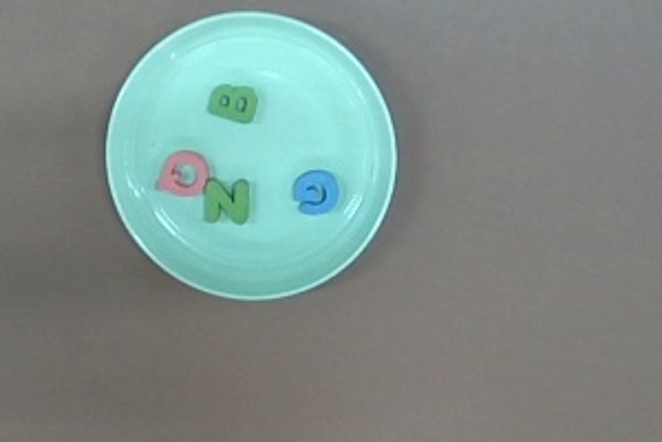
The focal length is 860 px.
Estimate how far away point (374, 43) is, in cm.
58.2
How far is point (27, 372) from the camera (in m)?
0.661
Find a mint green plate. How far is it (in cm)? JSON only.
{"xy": [252, 142], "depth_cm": 60.2}
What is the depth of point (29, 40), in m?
0.591
